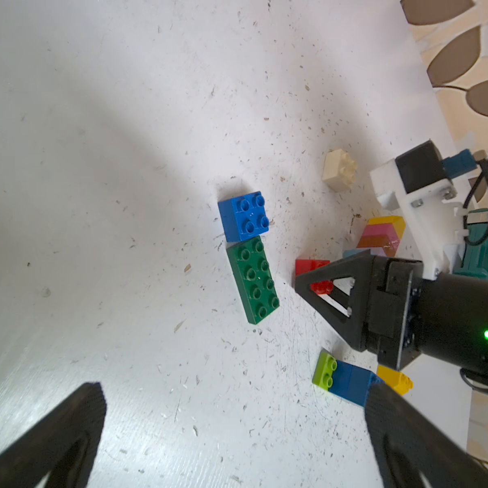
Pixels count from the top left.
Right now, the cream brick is 25.8 centimeters from the gripper tips.
